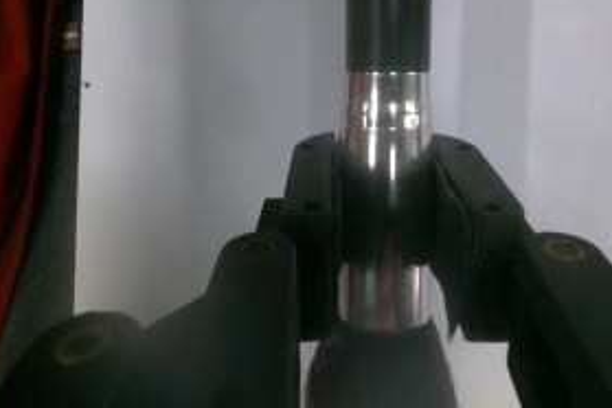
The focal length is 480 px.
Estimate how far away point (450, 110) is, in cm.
14.7
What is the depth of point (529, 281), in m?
0.062
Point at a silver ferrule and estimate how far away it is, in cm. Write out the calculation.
Position in the image: (387, 128)
Endpoints: (386, 73), (386, 330)
Size in the image = 330 − 73 = 257 px
Actual size ≈ 4.4 cm
Depth = focal length × actual size ÷ size in the image = 480 × 4.4 ÷ 257 = 8.2 cm
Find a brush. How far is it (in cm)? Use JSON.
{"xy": [380, 367], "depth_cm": 7.7}
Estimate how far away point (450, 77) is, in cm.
14.6
